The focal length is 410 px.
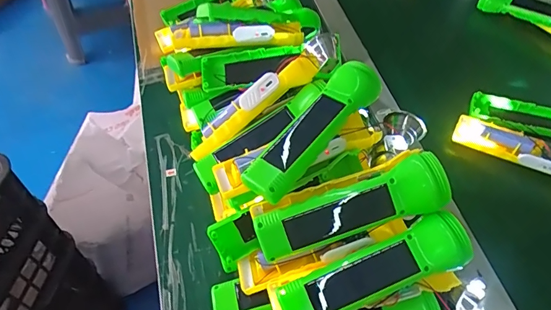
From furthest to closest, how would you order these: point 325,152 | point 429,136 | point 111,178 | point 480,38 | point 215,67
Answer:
1. point 111,178
2. point 480,38
3. point 429,136
4. point 215,67
5. point 325,152

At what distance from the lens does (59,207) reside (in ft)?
2.979

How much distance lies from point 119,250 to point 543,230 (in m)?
0.924

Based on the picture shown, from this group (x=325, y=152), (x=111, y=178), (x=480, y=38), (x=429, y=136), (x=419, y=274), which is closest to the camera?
(x=419, y=274)

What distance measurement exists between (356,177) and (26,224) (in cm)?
58.5

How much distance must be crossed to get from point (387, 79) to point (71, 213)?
29.49 inches

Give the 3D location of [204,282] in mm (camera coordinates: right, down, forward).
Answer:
(-74, 132, 426)

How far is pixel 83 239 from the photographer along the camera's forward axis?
989 mm

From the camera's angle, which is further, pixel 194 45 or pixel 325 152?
pixel 194 45

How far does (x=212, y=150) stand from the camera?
43.2 cm

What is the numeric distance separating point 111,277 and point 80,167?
0.394 meters

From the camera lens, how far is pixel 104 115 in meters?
0.793

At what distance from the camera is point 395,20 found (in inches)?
29.52

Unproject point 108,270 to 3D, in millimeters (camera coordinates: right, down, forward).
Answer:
(-429, 295, 1056)

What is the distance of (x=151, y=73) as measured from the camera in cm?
59.4

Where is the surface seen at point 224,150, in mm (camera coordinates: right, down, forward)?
(-54, -4, 435)

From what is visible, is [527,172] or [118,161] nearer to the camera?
[527,172]

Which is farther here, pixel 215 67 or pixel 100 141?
pixel 100 141

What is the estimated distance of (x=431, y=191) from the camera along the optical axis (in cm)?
34.4

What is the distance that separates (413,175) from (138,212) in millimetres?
819

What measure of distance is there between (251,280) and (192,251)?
0.095 m

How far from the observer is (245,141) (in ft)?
1.442

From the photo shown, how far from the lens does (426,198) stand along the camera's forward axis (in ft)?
1.128
